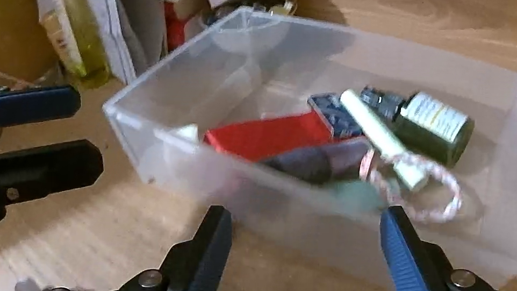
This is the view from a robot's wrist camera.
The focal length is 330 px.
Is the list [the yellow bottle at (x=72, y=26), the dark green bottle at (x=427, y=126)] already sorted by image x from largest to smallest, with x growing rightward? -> No.
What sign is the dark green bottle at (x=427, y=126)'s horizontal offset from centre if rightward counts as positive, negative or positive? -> Positive.
